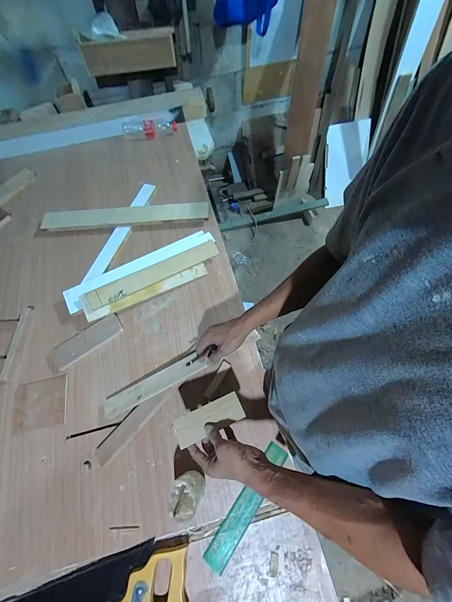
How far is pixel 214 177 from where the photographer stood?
1895mm

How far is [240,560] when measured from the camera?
19.75 inches

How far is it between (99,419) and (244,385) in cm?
36.8

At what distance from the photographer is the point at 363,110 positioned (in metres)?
1.607

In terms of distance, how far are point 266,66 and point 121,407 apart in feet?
6.144

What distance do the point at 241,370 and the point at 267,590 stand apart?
0.412 m

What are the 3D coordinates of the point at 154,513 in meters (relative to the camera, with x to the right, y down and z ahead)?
(-0.152, 0.453, 0.539)

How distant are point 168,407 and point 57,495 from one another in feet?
0.969

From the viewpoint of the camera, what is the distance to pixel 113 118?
39.99 inches

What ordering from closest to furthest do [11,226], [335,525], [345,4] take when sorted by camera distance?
[335,525] → [11,226] → [345,4]

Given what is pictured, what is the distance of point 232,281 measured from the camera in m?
0.769

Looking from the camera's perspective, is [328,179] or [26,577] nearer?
[26,577]

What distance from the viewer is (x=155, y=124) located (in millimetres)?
1032

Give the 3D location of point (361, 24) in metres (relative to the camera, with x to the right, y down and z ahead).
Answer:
(0.721, -1.467, 1.340)

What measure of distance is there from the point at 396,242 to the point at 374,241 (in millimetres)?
25

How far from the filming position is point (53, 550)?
51.9 centimetres

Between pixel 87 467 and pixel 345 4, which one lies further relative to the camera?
pixel 345 4

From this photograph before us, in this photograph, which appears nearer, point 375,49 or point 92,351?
point 92,351

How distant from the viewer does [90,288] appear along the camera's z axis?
28.95 inches

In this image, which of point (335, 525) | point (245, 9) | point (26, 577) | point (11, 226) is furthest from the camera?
point (245, 9)

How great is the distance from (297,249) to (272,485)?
1549 mm

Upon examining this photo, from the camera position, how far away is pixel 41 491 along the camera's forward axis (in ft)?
1.844

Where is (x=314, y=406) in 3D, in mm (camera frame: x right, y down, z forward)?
(116, 139, 332)
